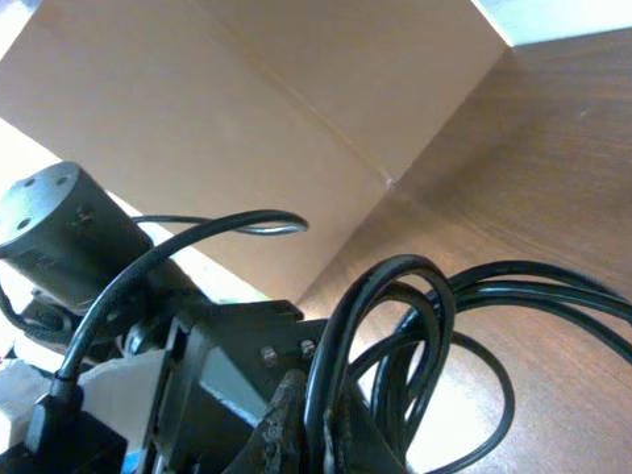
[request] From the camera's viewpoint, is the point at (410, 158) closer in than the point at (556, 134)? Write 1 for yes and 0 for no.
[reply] 0
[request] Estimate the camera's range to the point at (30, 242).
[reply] 190 millimeters.
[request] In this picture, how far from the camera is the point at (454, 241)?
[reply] 723 millimeters.
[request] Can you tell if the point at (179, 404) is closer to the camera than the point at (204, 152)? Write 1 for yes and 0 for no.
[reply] 1
